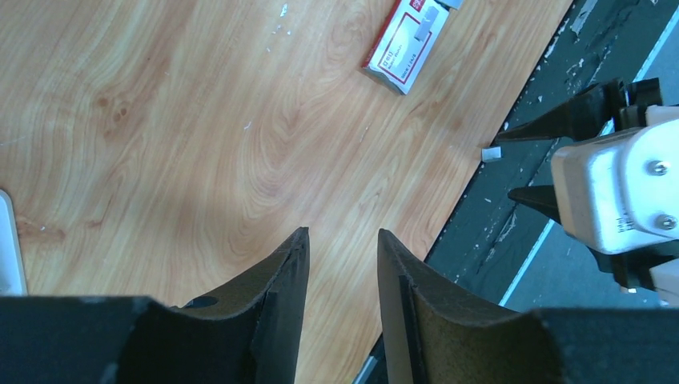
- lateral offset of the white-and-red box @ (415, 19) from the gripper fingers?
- 5.1 cm right.
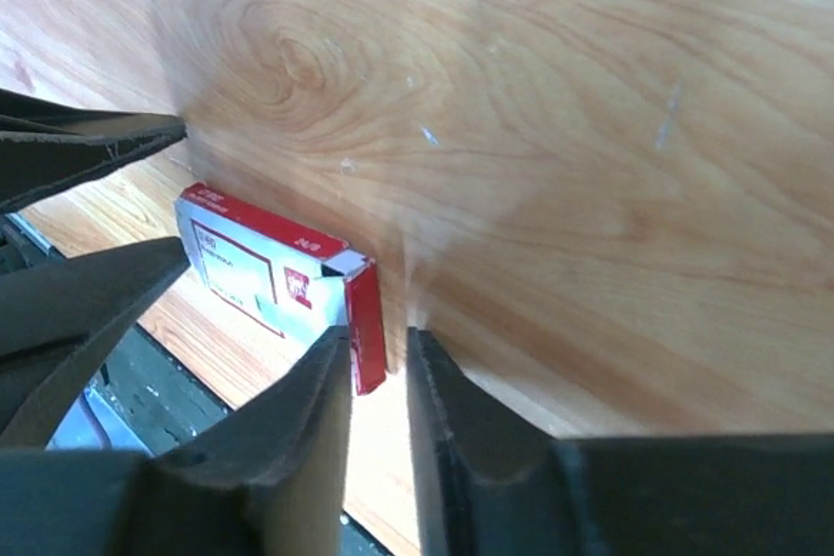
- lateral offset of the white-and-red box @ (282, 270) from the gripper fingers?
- 2.1 cm left.
